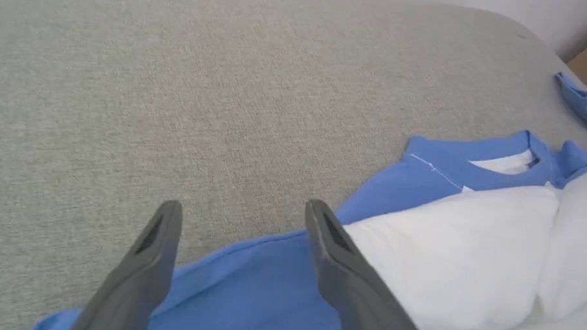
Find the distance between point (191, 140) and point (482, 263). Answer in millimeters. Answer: About 170 mm.
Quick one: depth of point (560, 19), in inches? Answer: About 32.5 in.
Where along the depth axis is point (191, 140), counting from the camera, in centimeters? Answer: About 19.4 cm.
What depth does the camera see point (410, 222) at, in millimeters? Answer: About 174 mm.
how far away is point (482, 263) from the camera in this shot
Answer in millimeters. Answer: About 166 mm.
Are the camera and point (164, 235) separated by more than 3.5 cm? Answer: Yes.
